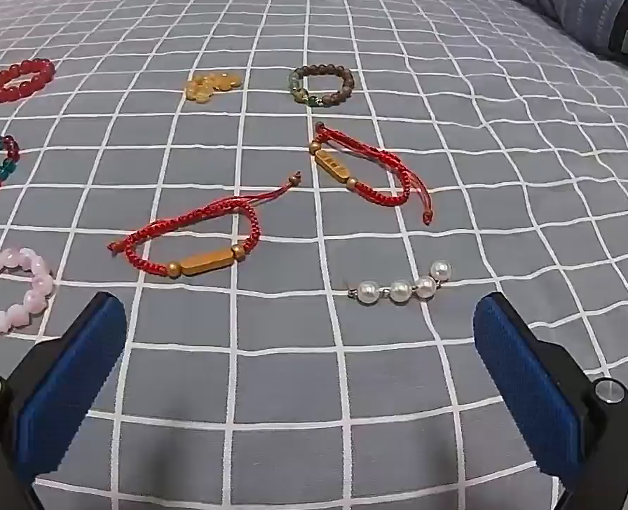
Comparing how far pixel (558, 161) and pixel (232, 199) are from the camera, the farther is pixel (558, 161).
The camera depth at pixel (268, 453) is 16.8cm.
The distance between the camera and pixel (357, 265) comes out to 23.8cm.
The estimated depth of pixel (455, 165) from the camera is 29.2cm.
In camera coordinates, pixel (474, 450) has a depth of 17.0cm.
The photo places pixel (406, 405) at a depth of 18.4cm.
